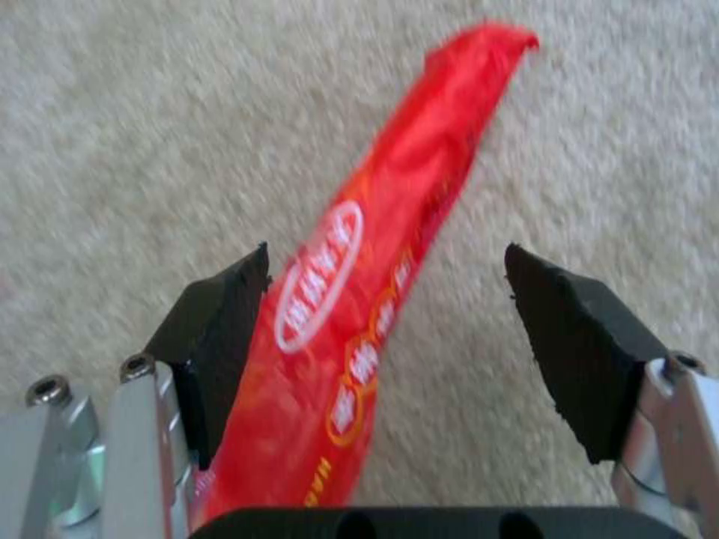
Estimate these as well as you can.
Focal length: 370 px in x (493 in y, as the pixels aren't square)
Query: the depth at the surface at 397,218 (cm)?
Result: It's about 13.4 centimeters away.
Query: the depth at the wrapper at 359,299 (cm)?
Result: It's about 12.6 centimeters away.
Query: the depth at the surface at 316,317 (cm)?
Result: It's about 12.2 centimeters away.
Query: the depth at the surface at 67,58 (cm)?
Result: It's about 23.9 centimeters away.
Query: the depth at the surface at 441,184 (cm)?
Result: It's about 14.4 centimeters away.
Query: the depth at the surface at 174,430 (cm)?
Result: It's about 7.8 centimeters away.
